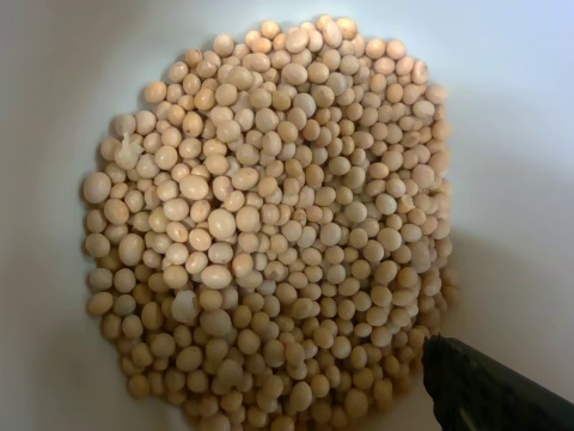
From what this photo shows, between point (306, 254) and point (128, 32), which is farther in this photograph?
point (306, 254)

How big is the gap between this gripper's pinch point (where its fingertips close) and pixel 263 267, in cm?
2.7

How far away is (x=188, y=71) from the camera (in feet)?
0.377

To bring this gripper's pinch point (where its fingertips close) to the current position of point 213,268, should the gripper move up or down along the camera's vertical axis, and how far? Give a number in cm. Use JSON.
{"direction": "up", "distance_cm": 2.0}

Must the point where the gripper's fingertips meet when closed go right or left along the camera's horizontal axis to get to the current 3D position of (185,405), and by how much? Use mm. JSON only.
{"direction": "left", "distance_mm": 20}

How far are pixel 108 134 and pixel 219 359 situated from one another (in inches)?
2.78

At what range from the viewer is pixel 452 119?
0.467 feet

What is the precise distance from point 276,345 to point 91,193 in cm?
6.8

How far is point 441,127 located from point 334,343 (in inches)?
3.30

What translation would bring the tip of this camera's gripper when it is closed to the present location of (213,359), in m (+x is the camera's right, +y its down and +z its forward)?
(-0.012, 0.006, 0.012)

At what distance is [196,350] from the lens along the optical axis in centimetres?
10.7

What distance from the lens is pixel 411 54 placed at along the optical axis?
0.136 metres

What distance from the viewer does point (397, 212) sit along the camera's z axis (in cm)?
13.5

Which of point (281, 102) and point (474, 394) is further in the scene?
point (281, 102)

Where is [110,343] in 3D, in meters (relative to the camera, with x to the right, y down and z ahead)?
(-0.049, 0.035, 0.103)

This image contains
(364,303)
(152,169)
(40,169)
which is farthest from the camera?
(364,303)

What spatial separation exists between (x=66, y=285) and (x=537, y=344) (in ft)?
0.441

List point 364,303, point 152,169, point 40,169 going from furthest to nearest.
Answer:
point 364,303 → point 152,169 → point 40,169

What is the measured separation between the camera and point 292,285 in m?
0.121

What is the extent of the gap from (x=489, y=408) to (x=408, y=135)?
0.294 ft

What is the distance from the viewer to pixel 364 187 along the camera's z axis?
133 millimetres

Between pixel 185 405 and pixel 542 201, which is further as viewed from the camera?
pixel 542 201

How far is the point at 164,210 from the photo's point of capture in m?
0.103

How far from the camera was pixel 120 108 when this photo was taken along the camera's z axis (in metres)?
0.105

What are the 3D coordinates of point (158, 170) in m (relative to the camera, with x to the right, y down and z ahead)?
(-0.037, -0.013, 0.107)

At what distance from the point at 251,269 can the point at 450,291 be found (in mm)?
78

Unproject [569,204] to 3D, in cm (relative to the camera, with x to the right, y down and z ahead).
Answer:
(8.6, -0.3, 12.5)
